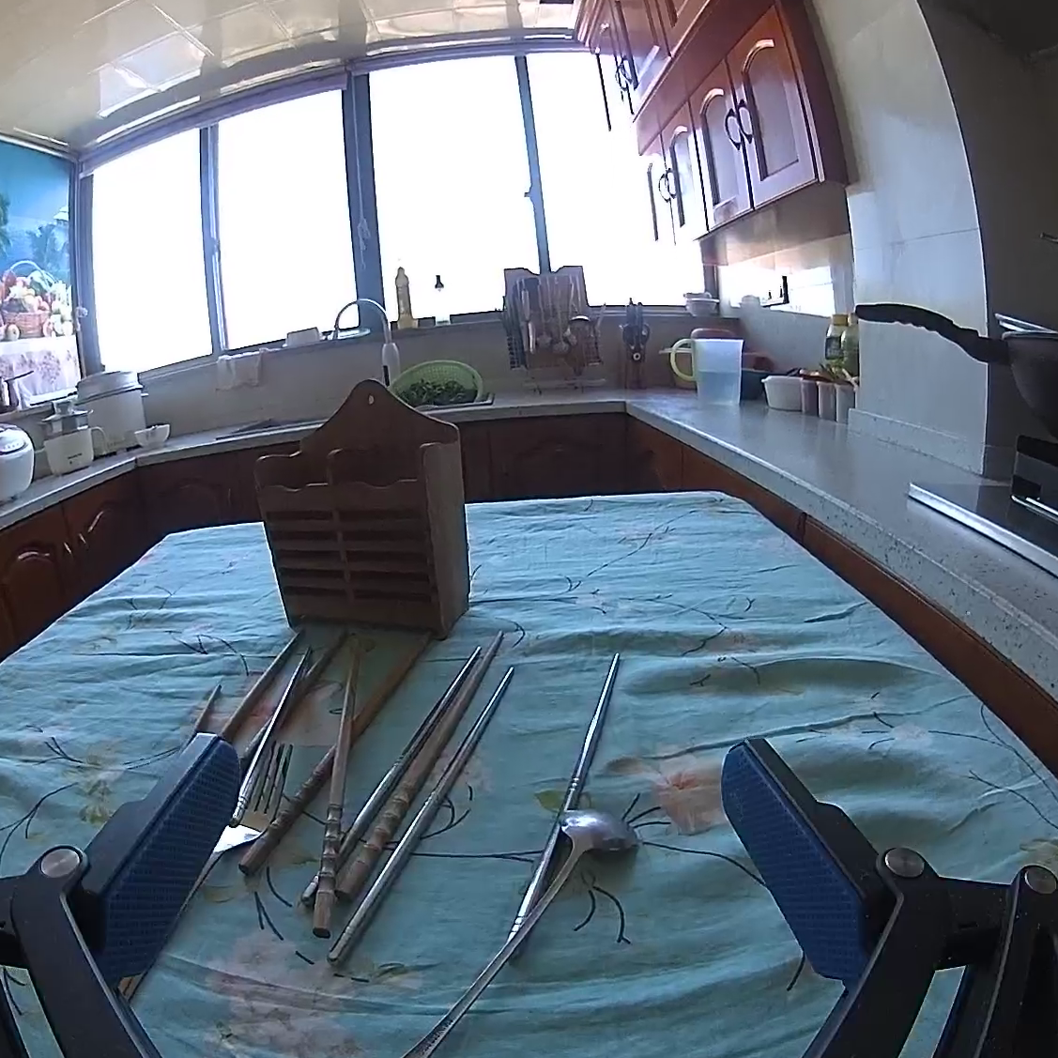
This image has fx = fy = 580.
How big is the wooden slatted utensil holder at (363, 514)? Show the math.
Actual size ≈ 18.7 cm
Edges: (354, 389), (368, 625)
Apparent size = √((368 - 354)² + (625 - 389)²) = 236 px
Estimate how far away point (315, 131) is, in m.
1.738
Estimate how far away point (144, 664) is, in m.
0.398
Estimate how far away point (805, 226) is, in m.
1.032
